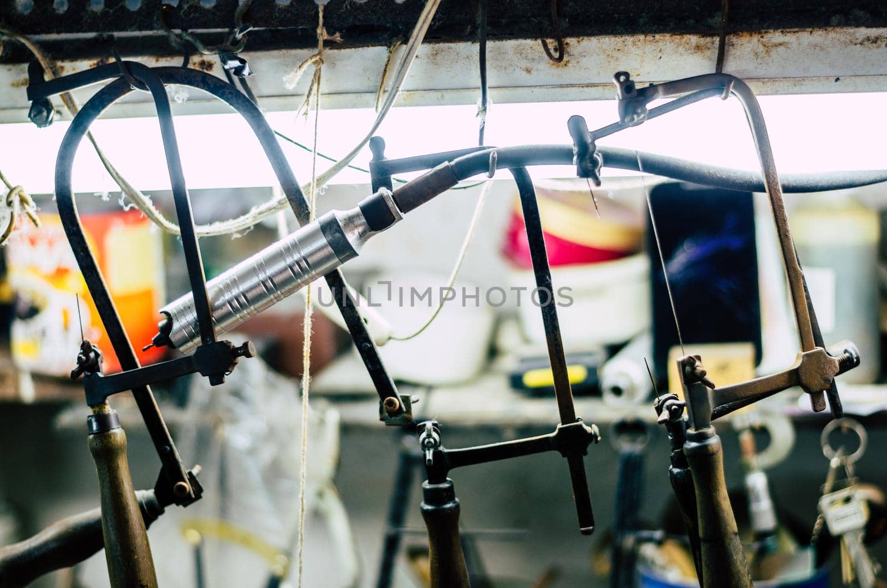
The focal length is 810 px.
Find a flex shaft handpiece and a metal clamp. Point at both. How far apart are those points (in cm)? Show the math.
Flex shaft handpiece: at (279, 270), depth ≈ 42.5 cm
Metal clamp: at (585, 150), depth ≈ 43.8 cm
Difference across the image ≈ 17.6 cm
Depth difference = 43.8 - 42.5 = 1.3 cm
Distance = √(difference across the image² + depth difference²) = √(17.6² + 1.3²) = 17.6 cm
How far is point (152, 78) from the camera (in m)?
0.466
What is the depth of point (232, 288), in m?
0.434
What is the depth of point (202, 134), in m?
0.552
